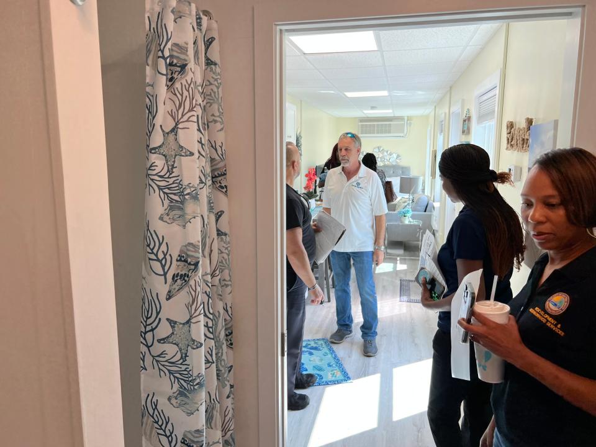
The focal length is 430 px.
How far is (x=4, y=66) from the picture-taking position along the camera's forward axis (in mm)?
482

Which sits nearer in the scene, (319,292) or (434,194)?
(319,292)

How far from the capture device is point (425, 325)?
3.86m

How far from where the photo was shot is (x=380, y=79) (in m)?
5.49

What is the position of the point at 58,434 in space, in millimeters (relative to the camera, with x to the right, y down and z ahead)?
(-293, 259, 524)

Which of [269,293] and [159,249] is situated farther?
[269,293]

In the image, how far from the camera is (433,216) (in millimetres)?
7465

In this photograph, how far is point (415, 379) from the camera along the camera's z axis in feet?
9.71

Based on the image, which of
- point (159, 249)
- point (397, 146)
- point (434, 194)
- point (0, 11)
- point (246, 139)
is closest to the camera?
point (0, 11)

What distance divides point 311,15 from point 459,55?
3.51m

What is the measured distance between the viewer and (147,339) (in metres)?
1.11

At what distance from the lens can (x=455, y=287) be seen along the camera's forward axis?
1.58 m

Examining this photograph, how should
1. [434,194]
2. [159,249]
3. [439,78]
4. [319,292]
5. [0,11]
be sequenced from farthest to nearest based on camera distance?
[434,194] → [439,78] → [319,292] → [159,249] → [0,11]

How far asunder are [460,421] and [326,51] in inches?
125

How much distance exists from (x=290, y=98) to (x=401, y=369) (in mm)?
5413

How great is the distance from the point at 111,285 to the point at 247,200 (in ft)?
2.63

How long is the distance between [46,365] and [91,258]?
0.45 feet

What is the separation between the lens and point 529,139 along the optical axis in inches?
82.7

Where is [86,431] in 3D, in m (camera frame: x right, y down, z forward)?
(-0.26, 0.25, 0.52)

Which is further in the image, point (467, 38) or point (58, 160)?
point (467, 38)

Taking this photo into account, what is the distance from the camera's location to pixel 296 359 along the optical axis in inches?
99.5

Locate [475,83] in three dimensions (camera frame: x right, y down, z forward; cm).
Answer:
(179, -141, 432)

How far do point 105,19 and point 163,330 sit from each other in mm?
943
